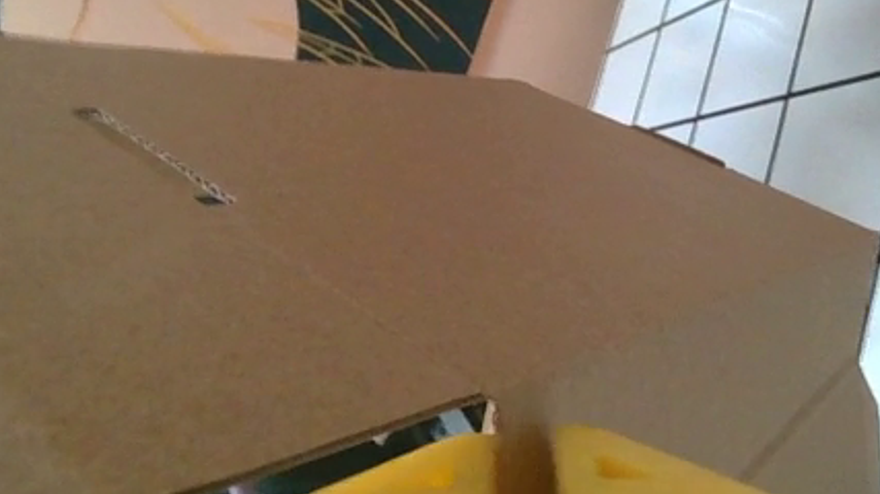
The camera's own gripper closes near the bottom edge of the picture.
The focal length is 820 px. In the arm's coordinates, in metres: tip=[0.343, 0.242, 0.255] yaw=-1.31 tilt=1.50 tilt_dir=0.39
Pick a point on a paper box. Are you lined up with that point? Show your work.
Paper box: pixel (262, 266)
Going straight down, the gripper lands at: (524, 473)
Gap right in the image: about -0.008 m
Gap up in the image: about 0.025 m
Image right, in the arm's axes = (cos(yaw), sin(yaw)) = (cos(-1.31), sin(-1.31)) = (0.258, -0.966)
Image up, in the arm's axes = (-sin(yaw), cos(yaw)) = (0.966, 0.258)
Move = gap right * image right + gap up * image up = -0.008 * (0.258, -0.966) + 0.025 * (0.966, 0.258) = (0.022, 0.014) m
New position = tip + move = (0.343, 0.242) + (0.022, 0.014) = (0.365, 0.256) m
Length of the move = sqrt(0.022^2 + 0.014^2) = 0.026 m
Lined up (within 0.02 m)? 0.026 >= 0.02, so no
